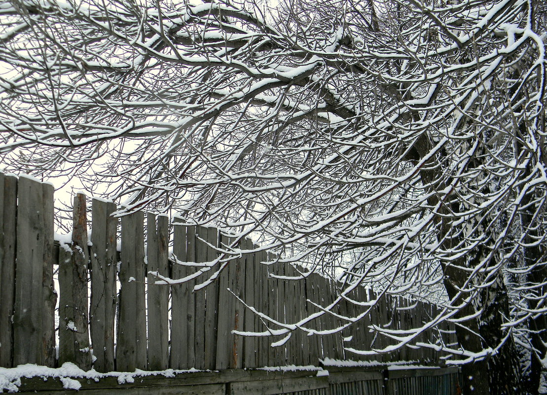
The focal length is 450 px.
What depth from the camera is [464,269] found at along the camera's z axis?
3.59 metres

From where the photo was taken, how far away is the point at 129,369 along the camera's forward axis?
2.78 meters

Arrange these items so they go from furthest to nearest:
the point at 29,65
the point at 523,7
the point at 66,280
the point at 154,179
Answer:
1. the point at 154,179
2. the point at 523,7
3. the point at 29,65
4. the point at 66,280

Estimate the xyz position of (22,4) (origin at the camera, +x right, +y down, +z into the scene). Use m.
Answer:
(-1.34, -1.03, 2.42)

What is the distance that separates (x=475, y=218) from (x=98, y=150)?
4143 millimetres

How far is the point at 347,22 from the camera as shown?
395 cm

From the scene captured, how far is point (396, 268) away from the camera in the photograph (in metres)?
3.73

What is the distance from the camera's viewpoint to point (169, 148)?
393cm

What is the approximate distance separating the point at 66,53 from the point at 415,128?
2.46 meters

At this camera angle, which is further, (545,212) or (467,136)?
(545,212)

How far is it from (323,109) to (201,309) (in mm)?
3212

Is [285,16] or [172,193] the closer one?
[172,193]

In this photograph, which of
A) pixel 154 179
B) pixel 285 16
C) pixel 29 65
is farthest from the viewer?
pixel 285 16

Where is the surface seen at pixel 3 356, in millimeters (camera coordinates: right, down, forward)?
(-1303, 768, 2176)

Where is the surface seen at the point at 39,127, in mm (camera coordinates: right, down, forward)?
(-1598, -474, 3078)

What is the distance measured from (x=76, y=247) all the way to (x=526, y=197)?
563 centimetres

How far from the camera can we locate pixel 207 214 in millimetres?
4547

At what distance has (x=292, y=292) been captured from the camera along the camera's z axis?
4625 mm

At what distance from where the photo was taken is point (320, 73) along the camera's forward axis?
625cm

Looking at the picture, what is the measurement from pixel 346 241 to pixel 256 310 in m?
1.01

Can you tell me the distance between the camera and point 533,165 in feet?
13.6

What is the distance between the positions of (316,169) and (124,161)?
95.7 inches

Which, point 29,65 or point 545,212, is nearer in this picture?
point 29,65
